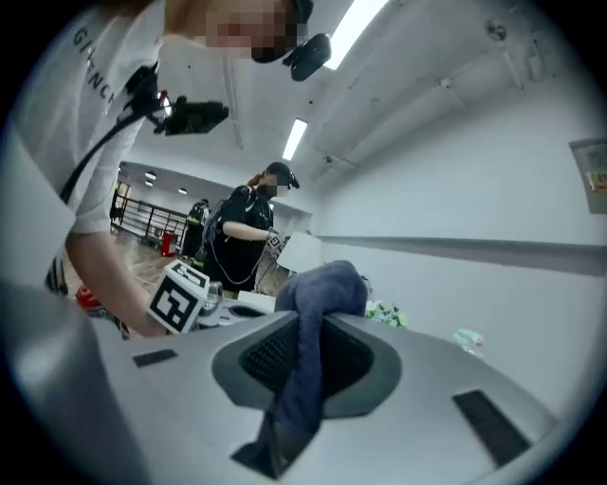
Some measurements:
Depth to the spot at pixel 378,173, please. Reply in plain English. The camera is 2.19 m from the spot at pixel 378,173.
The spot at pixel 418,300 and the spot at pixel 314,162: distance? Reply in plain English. Straight line: 3.61 m.
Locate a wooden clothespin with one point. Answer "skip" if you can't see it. skip
